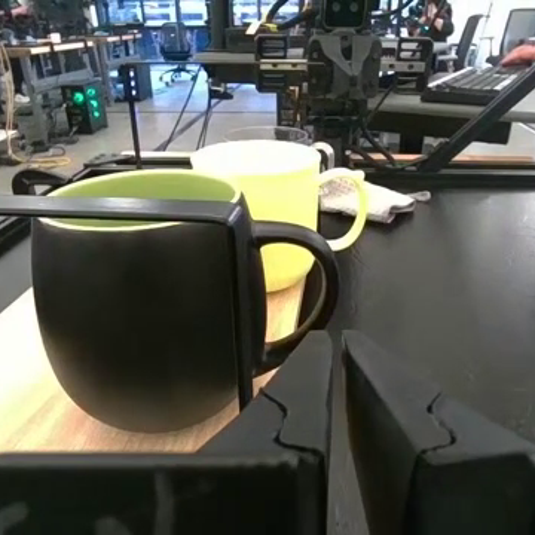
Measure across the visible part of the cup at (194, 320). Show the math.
True size ≈ 13.6 cm
Edges: (40, 327), (329, 315)
Size in the image = √((329 − 40)² + (327 − 315)²) = 289 px
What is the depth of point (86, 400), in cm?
22.5
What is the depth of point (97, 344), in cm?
20.0
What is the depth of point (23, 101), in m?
3.863
